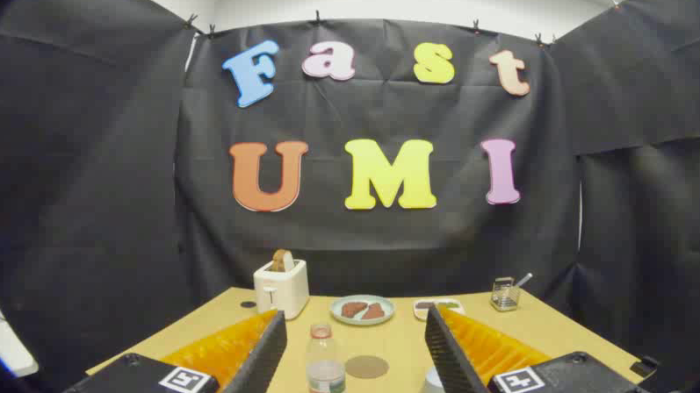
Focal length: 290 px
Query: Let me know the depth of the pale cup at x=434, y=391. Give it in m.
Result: 0.336 m.
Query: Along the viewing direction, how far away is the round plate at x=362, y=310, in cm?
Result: Somewhere near 82.0 cm.
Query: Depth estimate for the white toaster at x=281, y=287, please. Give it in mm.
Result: About 767 mm.
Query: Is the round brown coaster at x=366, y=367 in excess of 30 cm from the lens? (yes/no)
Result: Yes
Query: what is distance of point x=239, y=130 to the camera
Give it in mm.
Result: Roughly 1136 mm.
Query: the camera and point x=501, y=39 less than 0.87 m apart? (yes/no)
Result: No
